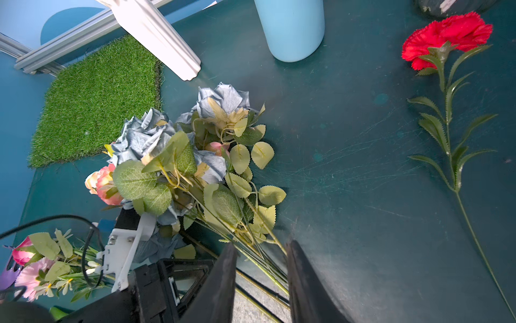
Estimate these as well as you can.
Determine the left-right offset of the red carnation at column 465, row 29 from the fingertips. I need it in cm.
Right: 23.0 centimetres
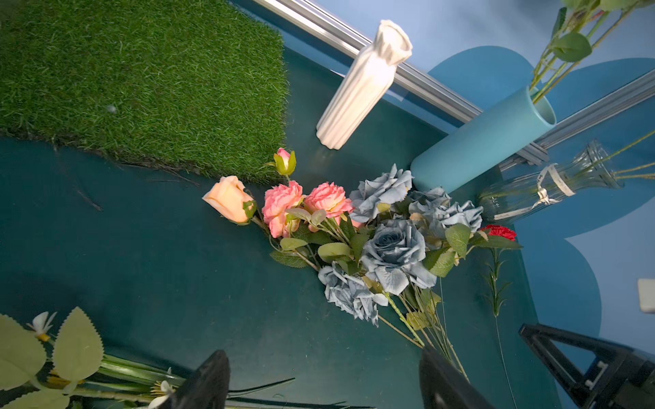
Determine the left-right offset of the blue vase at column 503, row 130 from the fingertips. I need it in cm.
Right: 26.6 centimetres
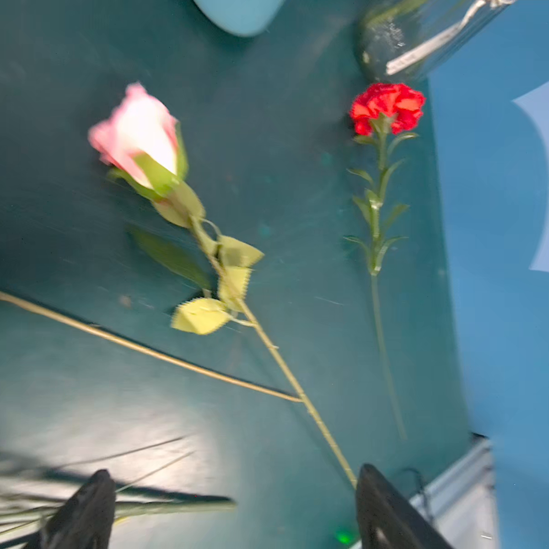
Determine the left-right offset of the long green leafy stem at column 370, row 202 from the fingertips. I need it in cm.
Right: 14.7 centimetres
